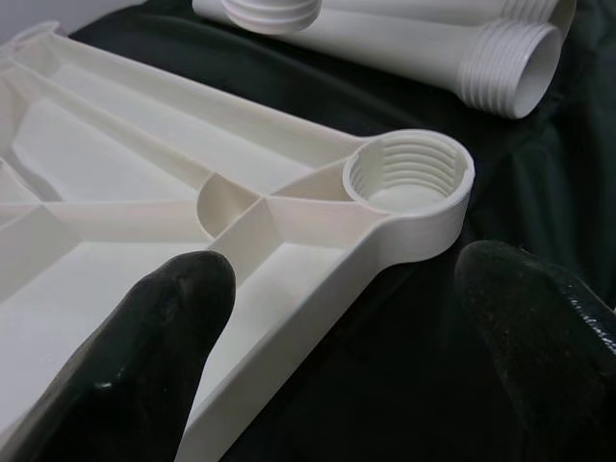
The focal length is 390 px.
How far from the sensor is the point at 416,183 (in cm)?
19.2

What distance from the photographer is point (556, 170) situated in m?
0.187

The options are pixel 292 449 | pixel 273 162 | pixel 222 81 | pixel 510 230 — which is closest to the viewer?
pixel 292 449

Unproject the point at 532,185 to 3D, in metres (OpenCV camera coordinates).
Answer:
(0.103, -0.021, 0.183)

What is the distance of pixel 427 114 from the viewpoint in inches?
9.08

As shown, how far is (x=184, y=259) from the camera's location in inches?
3.33

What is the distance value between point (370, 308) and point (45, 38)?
1.560 feet

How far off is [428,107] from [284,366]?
0.175m

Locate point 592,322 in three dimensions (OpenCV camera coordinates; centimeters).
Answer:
(4.4, 1.4, 6.2)

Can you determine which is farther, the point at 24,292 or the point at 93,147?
the point at 93,147

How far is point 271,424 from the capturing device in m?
0.136

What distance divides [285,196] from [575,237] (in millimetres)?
121

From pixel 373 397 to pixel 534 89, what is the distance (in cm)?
19.0

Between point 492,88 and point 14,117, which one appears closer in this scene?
point 492,88

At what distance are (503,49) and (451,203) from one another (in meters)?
0.109

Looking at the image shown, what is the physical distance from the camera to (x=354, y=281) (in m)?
0.148

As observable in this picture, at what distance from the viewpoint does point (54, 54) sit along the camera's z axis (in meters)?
0.424

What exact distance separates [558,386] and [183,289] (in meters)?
0.068

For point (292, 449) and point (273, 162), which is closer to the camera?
point (292, 449)

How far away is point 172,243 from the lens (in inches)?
7.55

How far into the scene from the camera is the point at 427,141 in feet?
0.591

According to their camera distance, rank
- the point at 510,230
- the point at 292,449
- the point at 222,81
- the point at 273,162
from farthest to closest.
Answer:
1. the point at 222,81
2. the point at 273,162
3. the point at 510,230
4. the point at 292,449

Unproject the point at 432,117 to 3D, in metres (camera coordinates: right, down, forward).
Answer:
(0.070, -0.066, 0.227)
